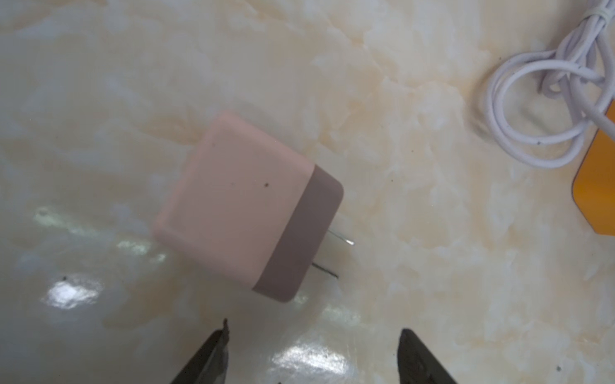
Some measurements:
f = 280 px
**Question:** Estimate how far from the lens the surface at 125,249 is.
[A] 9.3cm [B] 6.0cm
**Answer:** [A]

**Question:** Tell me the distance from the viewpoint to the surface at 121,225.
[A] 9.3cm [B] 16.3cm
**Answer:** [A]

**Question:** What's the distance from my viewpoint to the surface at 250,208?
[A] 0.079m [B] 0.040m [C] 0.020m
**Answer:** [A]

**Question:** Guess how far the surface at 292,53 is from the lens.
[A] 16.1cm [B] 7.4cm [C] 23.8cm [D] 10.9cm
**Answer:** [D]

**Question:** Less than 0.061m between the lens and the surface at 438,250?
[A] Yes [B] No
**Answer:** [B]

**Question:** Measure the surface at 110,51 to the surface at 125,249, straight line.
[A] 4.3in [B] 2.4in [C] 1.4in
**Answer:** [B]

